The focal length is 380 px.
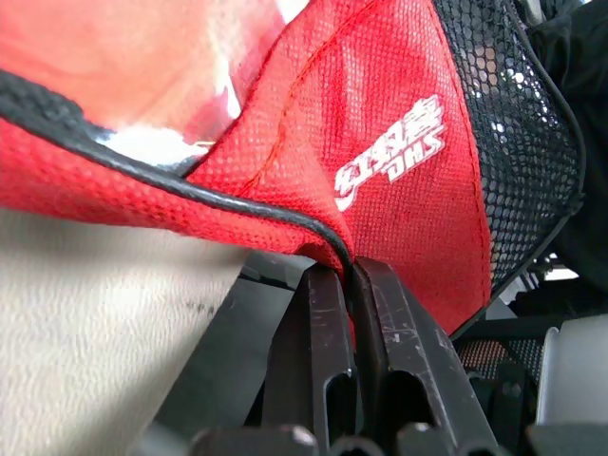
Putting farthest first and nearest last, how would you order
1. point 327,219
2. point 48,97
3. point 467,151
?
1. point 467,151
2. point 327,219
3. point 48,97

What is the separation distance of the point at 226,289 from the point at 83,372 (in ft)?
0.096

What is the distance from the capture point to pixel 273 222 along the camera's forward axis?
6.9 centimetres

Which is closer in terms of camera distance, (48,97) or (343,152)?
(48,97)

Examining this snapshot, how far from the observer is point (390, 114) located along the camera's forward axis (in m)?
0.103

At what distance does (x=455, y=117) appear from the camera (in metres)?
0.112

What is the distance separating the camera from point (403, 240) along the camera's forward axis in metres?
0.121

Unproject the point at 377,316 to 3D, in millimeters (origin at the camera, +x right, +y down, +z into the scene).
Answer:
(13, 16, 69)

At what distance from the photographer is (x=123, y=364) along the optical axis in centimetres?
7.1

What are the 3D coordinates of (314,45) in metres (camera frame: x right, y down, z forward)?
(0.002, -0.041, 0.083)

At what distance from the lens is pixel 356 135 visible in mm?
99

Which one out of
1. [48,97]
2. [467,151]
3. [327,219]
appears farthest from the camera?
[467,151]

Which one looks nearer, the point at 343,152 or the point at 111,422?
the point at 111,422

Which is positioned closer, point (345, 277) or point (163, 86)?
point (163, 86)

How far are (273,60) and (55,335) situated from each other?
0.215 ft

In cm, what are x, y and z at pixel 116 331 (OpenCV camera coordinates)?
(-3.5, 1.9, 6.9)

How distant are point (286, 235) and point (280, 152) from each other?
0.051ft

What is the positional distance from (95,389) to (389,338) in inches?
2.12

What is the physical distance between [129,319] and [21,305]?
0.018 m

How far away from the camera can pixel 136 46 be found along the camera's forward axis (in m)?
0.065

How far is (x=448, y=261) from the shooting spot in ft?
0.439

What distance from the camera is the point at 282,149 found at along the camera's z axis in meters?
0.071

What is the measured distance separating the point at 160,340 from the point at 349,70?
0.075 metres
